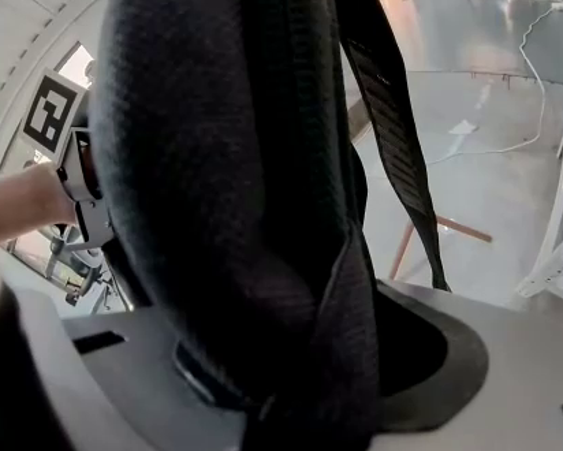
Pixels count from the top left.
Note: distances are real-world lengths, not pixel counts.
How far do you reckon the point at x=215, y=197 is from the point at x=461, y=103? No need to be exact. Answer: Just about 109 centimetres.
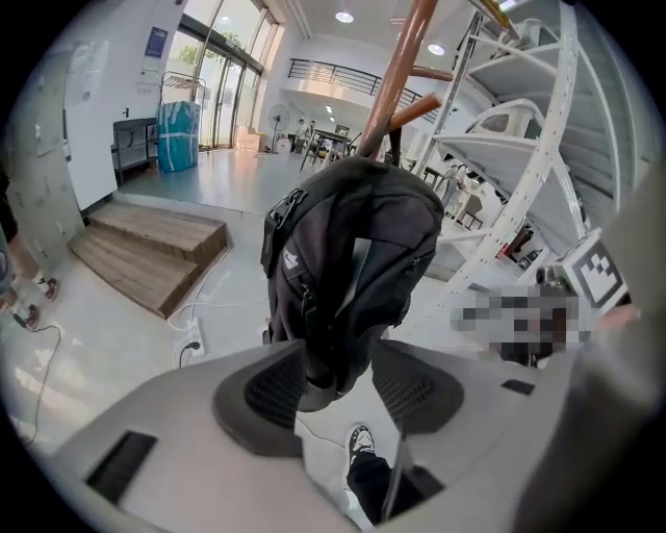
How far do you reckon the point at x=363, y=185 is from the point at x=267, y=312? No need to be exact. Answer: Just about 80 centimetres.
